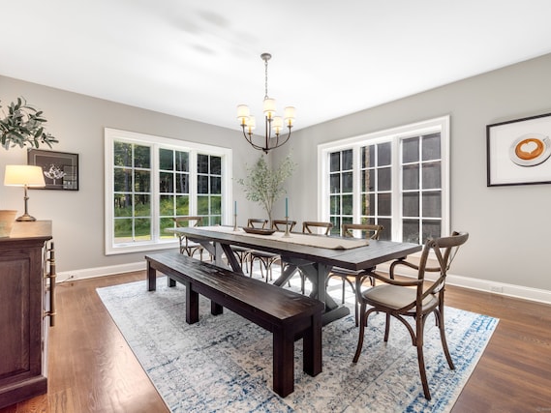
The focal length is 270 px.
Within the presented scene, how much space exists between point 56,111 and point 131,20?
220 centimetres

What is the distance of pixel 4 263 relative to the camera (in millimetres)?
1459

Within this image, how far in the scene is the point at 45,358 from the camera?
6.11 ft

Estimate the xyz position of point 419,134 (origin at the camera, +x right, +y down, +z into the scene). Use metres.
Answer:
(2.09, -1.04, 3.90)

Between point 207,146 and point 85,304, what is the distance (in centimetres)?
321

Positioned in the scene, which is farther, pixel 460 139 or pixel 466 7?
pixel 460 139

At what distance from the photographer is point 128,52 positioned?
2.80 m

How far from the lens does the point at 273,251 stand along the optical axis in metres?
2.13

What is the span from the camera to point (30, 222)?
268cm

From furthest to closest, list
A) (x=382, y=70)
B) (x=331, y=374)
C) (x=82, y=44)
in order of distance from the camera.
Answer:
(x=382, y=70), (x=82, y=44), (x=331, y=374)

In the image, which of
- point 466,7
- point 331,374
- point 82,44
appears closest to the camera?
point 331,374

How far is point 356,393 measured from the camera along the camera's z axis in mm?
1535

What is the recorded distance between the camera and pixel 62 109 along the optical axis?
12.2 feet

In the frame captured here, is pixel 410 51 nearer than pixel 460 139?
Yes

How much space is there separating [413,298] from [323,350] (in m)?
0.76

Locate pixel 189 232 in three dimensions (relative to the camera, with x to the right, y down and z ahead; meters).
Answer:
(-1.03, 0.31, 3.25)

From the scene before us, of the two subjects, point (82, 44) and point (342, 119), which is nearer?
point (82, 44)

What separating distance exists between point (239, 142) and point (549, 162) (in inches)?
184

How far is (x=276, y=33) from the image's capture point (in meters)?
2.48

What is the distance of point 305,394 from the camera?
153 centimetres

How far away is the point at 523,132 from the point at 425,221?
1482 millimetres

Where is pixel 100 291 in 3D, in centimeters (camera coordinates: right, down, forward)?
(-214, 104, 332)

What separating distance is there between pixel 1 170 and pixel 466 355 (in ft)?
17.0
